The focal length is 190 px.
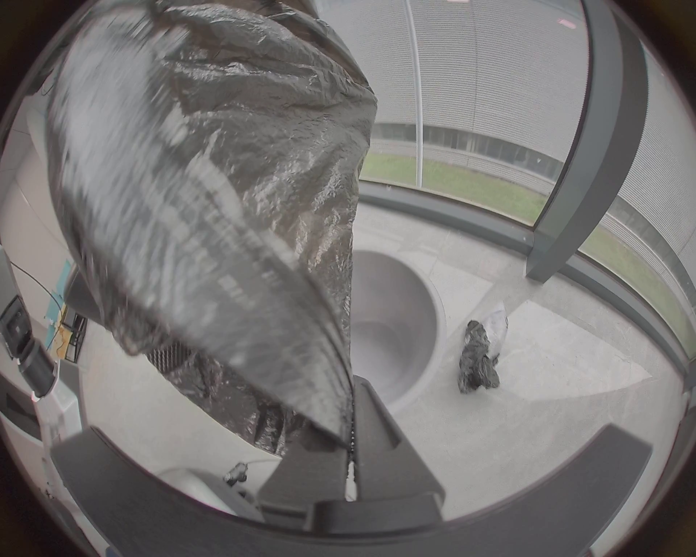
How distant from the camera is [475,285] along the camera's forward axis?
1.429 feet

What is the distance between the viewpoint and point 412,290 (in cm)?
25.0

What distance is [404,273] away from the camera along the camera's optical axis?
0.817ft

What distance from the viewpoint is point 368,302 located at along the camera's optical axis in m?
0.368

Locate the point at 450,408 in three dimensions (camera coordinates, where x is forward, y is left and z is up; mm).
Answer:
(312, -211, -266)

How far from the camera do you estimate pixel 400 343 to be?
385 mm

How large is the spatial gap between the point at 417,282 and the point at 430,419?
0.304 meters

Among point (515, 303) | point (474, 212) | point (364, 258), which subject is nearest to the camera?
point (364, 258)

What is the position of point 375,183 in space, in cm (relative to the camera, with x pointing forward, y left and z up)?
(68.9, -10.6, 37.8)

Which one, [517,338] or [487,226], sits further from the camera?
[487,226]

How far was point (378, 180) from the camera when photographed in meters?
0.686

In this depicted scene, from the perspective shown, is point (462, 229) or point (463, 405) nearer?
point (463, 405)

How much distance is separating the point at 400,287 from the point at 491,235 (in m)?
0.431

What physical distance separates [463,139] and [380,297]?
498 millimetres

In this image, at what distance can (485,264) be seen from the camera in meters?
0.458

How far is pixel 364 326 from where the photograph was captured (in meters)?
0.432

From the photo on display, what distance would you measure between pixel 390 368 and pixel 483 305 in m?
0.281

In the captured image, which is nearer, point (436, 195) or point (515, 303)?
point (515, 303)

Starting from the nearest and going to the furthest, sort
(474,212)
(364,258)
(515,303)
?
(364,258) < (515,303) < (474,212)

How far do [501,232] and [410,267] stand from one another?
1.461 ft

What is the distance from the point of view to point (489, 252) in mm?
472

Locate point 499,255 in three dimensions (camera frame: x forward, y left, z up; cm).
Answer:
(46.0, -44.6, 7.1)

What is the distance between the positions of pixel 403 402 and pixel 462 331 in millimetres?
318
